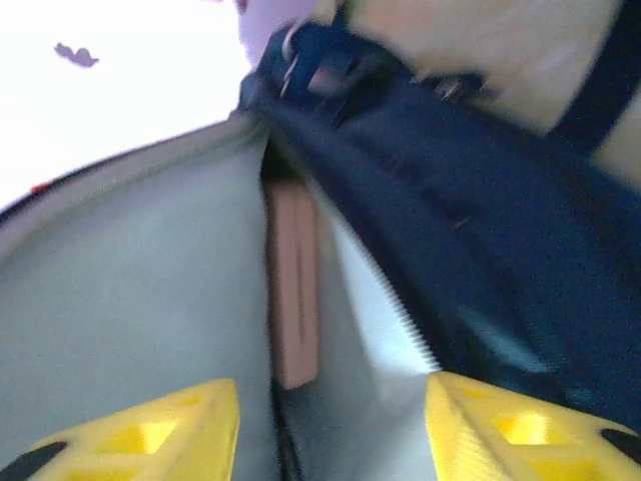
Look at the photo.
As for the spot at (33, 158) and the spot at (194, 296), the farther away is the spot at (33, 158).
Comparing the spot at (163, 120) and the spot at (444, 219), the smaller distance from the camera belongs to the spot at (444, 219).
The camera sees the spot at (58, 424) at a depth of 152 mm.
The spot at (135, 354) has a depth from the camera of 181 mm.
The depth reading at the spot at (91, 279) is 163 mm.
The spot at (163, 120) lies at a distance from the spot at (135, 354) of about 419 mm.
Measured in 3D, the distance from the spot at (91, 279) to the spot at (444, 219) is 150 mm.
